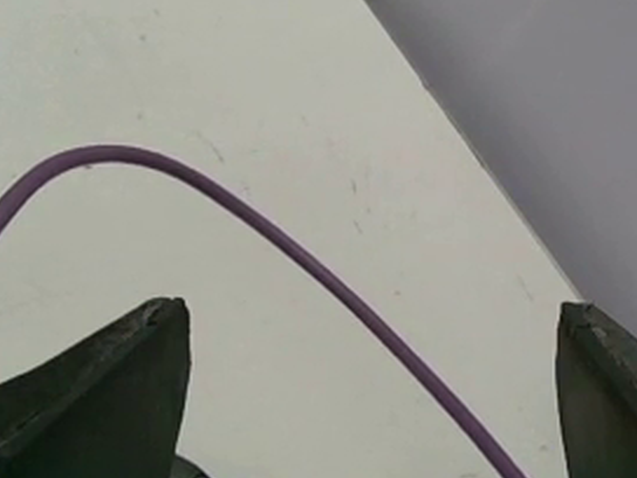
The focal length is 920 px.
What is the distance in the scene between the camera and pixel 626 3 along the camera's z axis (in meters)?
0.812

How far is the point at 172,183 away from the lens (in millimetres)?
740

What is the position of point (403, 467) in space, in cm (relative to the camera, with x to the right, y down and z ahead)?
(6.4, 16.7, 67.7)

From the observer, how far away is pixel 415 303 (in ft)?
2.545

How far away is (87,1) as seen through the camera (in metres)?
0.816

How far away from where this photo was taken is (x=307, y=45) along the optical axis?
911mm

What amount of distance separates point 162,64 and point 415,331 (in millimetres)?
317

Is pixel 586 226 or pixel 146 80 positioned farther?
pixel 586 226

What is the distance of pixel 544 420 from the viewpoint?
75.9 centimetres

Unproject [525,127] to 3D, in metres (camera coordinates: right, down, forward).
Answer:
(0.214, -0.115, 0.932)

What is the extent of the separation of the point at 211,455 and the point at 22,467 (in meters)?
0.548

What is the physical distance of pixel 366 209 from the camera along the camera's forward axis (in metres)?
0.815

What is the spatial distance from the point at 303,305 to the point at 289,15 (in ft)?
1.124

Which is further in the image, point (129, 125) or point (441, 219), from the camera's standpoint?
point (441, 219)

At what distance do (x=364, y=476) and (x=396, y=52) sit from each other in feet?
1.576

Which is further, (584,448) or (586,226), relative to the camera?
(586,226)

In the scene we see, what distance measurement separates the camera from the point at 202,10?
0.873 meters

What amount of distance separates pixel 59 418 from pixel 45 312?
55.6 centimetres

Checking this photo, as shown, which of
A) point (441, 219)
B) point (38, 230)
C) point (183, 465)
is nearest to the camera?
point (183, 465)

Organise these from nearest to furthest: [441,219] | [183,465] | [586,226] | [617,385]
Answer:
[617,385], [183,465], [441,219], [586,226]

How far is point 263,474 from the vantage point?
2.067ft

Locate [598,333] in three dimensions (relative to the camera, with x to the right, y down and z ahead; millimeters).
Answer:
(38, 13, 122)

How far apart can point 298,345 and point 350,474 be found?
0.342 ft
